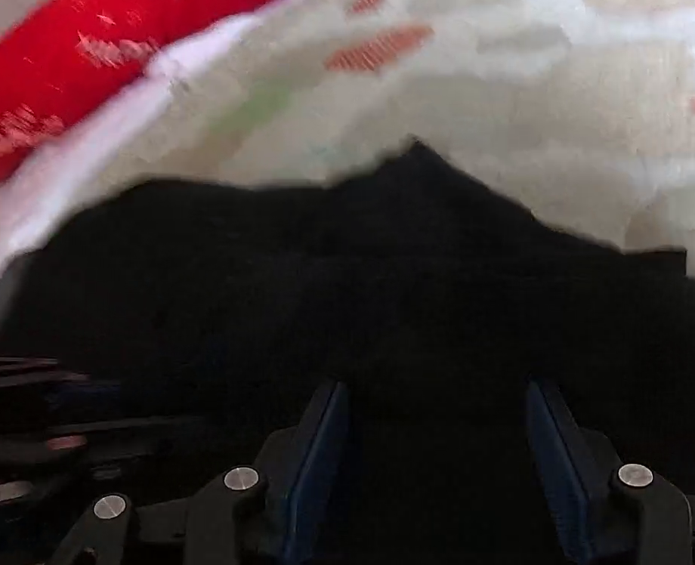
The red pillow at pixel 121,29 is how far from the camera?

635 millimetres.

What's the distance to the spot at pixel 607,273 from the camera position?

111 millimetres.

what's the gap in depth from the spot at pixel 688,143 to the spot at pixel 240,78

276 millimetres.

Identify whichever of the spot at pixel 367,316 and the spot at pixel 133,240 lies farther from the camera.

The spot at pixel 133,240.

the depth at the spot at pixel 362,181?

185 millimetres.

